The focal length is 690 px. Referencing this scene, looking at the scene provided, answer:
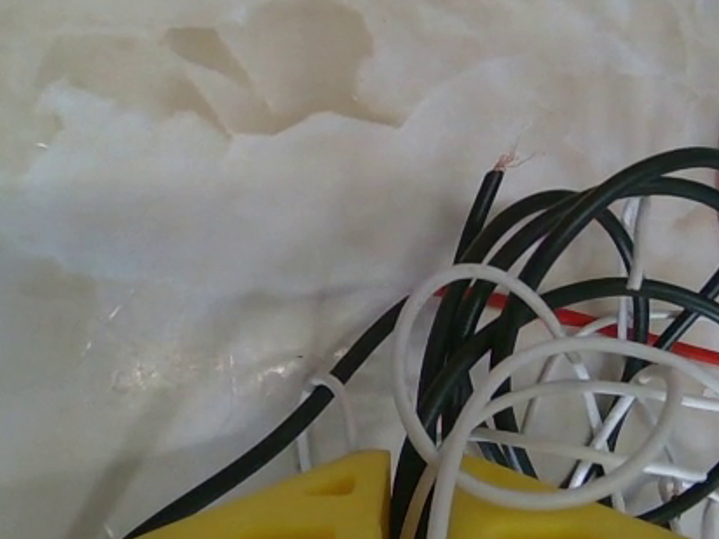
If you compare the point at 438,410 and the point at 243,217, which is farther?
the point at 243,217

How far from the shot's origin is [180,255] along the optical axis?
0.12 m

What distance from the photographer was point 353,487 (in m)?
0.08

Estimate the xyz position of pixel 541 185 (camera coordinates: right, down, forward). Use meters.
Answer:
(0.041, -0.019, 0.150)

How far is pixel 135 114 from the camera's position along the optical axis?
11.5cm

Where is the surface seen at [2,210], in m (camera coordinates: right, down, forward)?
(-0.053, -0.009, 0.105)

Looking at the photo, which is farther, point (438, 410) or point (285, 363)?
point (285, 363)

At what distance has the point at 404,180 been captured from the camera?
0.443ft

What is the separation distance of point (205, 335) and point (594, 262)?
0.09 m

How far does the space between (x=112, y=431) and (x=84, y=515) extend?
0.040 feet

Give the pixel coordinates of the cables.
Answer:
(613, 388)

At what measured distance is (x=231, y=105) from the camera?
12.2cm

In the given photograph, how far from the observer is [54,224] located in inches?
4.25

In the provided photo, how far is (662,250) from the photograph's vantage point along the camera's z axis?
0.538 feet

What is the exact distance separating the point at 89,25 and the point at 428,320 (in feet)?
0.26

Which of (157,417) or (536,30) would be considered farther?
(536,30)

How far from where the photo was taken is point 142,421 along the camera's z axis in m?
0.11
